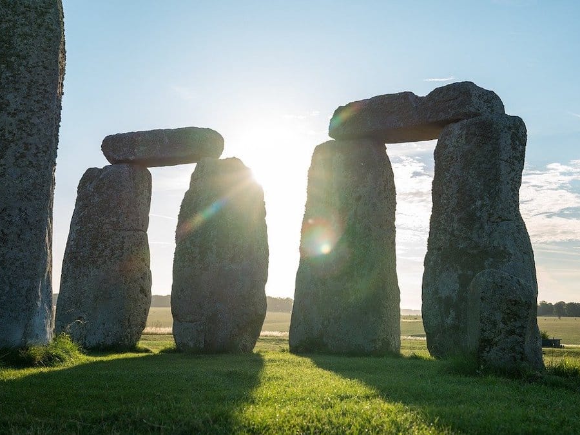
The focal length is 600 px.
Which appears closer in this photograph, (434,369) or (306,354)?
(434,369)

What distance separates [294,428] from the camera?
5.87 m

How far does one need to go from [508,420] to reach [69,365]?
8.20m

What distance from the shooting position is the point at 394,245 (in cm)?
1617

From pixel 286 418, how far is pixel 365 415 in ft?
2.78

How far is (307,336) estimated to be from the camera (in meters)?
15.9

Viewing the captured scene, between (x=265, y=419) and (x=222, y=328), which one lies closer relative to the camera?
(x=265, y=419)

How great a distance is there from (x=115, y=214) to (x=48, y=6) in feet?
24.8

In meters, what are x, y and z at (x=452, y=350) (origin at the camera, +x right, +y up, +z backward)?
(3.74, -3.08, -13.82)

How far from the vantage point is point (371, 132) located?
635 inches

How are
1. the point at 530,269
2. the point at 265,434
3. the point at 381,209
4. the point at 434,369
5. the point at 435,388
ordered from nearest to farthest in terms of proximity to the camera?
the point at 265,434, the point at 435,388, the point at 434,369, the point at 530,269, the point at 381,209

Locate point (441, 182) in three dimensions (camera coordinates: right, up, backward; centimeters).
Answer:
(376, 86, -1483)

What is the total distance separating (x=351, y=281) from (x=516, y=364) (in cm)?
667

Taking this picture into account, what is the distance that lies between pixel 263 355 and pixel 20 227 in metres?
6.47

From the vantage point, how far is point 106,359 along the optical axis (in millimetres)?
13388

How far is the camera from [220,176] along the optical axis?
16.5 m

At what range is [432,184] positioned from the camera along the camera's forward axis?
15.2 meters

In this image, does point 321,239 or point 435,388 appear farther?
point 321,239

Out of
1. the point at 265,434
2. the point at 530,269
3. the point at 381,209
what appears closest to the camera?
the point at 265,434

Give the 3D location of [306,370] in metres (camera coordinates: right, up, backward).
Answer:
(0.30, -2.75, -10.77)

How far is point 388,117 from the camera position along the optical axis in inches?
623

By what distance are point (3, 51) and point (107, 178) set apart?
7.21m

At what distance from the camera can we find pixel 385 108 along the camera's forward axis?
15945 millimetres
